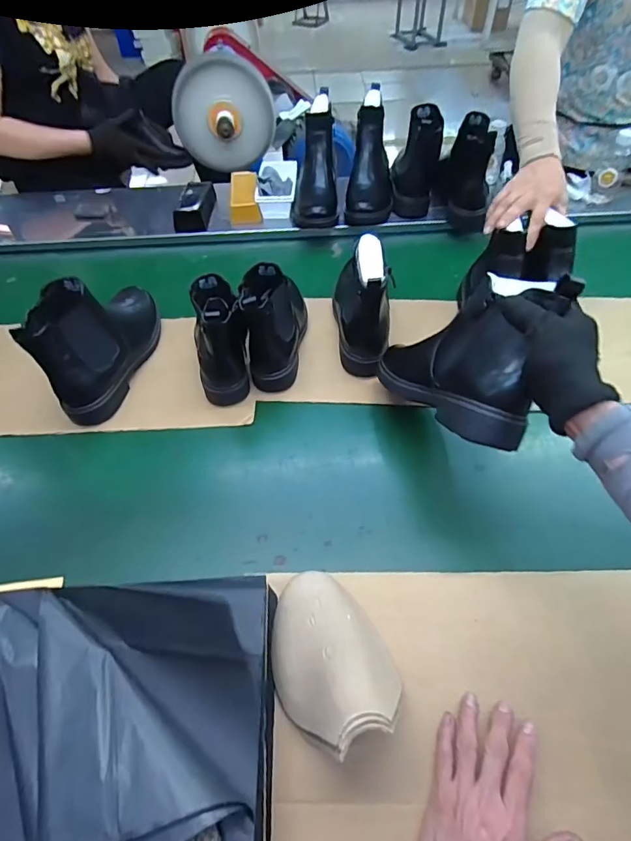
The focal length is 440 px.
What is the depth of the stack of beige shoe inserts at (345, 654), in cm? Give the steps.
Edges: (296, 574), (390, 733)
True size ≈ 16.3 cm
Size in pixels = √((390 − 296)² + (733 − 574)²) = 185 px
Distance = focal length × true size ÷ size in pixels = 440 × 16.3 ÷ 185 = 38.8 cm
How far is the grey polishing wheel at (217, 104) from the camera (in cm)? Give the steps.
Edges: (224, 51), (224, 173)
True size ≈ 31.9 cm
Size in pixels = 173 − 51 = 122 px
Distance = focal length × true size ÷ size in pixels = 440 × 31.9 ÷ 122 = 115.0 cm
